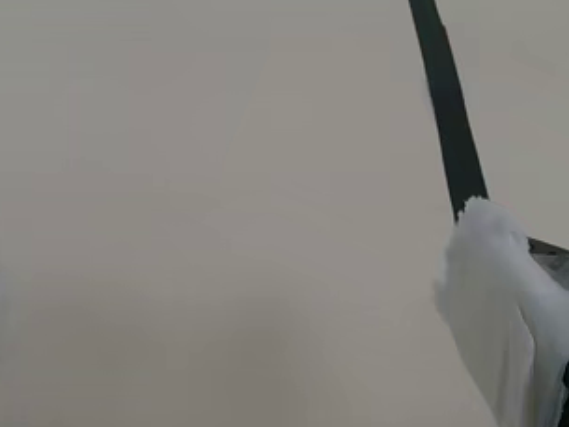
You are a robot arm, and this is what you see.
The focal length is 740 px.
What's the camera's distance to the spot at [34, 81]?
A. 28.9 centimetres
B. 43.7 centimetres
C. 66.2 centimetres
B
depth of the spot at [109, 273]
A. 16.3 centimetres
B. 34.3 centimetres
B
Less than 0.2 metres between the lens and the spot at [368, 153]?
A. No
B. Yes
A
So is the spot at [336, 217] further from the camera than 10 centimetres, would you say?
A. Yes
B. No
A
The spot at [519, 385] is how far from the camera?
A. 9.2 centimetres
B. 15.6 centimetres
A
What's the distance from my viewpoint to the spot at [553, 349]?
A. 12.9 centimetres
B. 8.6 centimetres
B
